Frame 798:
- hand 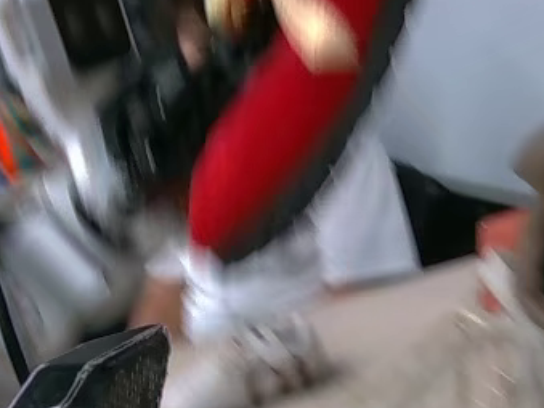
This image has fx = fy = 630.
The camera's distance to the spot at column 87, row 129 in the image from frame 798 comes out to 9.5 inches.
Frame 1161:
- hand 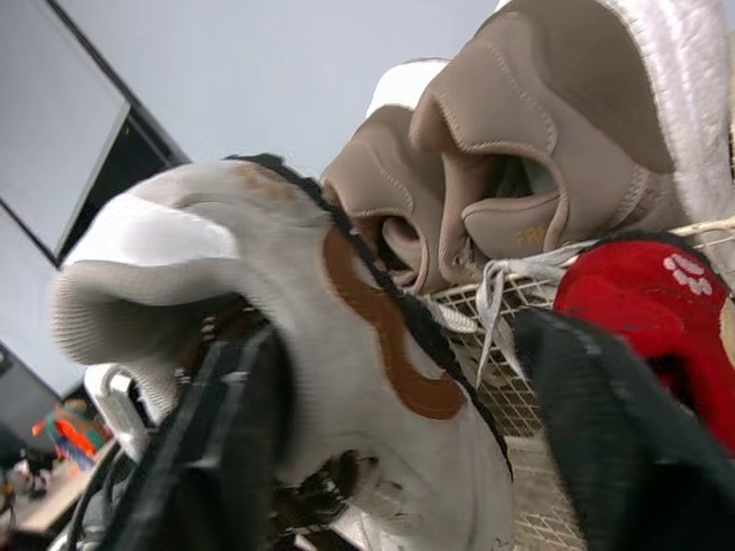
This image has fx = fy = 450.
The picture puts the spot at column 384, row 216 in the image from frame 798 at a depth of 36.6 inches.
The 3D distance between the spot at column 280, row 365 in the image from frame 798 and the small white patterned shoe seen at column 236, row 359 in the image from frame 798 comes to 1.5 inches.
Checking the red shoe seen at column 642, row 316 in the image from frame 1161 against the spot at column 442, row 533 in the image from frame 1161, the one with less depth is the spot at column 442, row 533 in the image from frame 1161.
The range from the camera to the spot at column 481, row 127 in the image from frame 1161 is 6.4 inches.
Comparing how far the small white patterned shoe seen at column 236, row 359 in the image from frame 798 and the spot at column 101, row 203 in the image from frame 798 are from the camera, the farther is the small white patterned shoe seen at column 236, row 359 in the image from frame 798.
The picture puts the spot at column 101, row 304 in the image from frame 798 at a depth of 10.2 inches.
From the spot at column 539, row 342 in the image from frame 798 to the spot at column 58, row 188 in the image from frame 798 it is 7.9 inches.
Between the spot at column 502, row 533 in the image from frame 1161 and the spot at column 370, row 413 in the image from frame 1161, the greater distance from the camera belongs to the spot at column 502, row 533 in the image from frame 1161.
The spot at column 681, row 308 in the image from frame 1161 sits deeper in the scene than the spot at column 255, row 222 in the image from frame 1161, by 1.7 inches.
